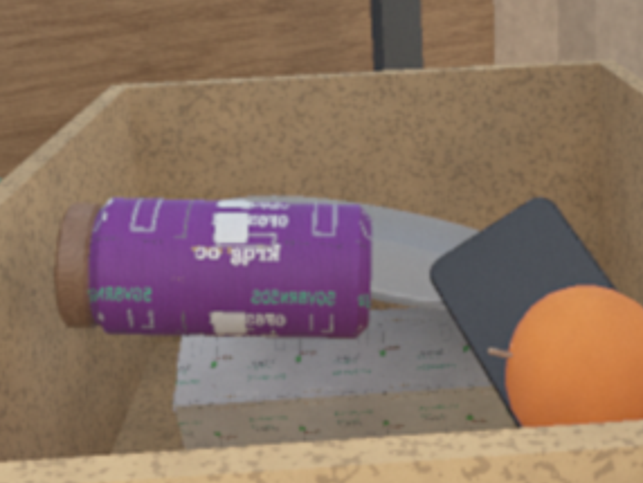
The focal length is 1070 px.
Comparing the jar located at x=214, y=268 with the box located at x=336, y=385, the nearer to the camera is the jar.
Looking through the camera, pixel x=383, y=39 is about 2762mm away.
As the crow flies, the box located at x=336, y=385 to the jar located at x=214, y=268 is 202mm.
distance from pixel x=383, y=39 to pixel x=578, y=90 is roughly 1970mm
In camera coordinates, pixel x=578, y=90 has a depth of 836mm.
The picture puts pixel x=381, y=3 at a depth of 2733mm.
